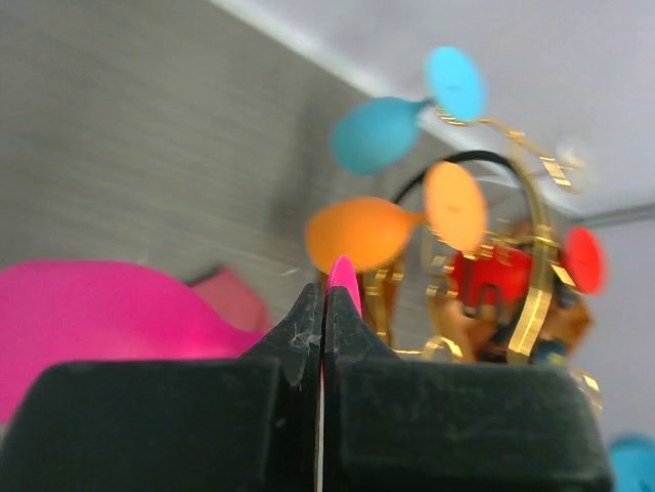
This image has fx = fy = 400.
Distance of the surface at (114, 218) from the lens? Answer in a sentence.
Its depth is about 449 millimeters.

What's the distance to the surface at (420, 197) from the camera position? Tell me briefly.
Roughly 693 millimeters.

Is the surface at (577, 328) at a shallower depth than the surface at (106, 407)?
No.

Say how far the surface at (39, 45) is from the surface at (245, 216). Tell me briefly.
Around 292 millimeters, point to point.

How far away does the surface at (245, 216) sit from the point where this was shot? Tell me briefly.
Depth: 529 millimeters.

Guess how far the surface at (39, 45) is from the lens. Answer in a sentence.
That's 437 millimeters.

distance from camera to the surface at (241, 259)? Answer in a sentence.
The surface at (241, 259) sits about 517 millimeters away.

